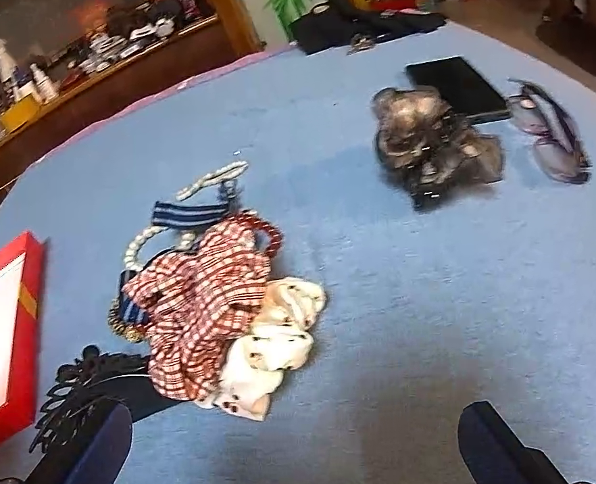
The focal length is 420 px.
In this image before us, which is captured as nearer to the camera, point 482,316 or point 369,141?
point 482,316

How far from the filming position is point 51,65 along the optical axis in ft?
3.054

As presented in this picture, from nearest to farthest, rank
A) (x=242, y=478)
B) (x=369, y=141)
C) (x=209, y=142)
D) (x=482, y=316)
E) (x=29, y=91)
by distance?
(x=242, y=478) → (x=482, y=316) → (x=369, y=141) → (x=209, y=142) → (x=29, y=91)

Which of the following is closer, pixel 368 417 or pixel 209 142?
pixel 368 417

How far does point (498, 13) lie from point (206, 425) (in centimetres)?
393.8

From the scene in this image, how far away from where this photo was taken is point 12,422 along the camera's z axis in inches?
9.41

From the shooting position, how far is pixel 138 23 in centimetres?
83.0

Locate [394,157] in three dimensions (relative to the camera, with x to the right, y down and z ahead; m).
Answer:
(0.065, -0.058, 0.270)

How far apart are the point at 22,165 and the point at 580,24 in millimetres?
3133

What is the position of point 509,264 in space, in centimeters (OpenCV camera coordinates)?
(12.5, 1.1, 22.4)

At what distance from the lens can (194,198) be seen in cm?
39.8

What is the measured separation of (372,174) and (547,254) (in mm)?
158

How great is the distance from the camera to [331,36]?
629 millimetres

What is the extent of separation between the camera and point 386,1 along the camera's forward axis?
3353mm

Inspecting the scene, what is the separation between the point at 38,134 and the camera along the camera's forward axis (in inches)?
34.55

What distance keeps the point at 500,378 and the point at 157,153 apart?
484 millimetres

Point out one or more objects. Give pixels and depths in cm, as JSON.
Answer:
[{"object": "red checked scrunchie", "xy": [200, 305], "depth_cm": 18.9}, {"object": "black case", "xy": [457, 86], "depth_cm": 39.4}, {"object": "grey hair clip", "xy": [430, 143], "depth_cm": 26.6}, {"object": "white spotted scrunchie", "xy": [274, 353], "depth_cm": 19.2}]

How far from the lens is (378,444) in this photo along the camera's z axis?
17.4 centimetres
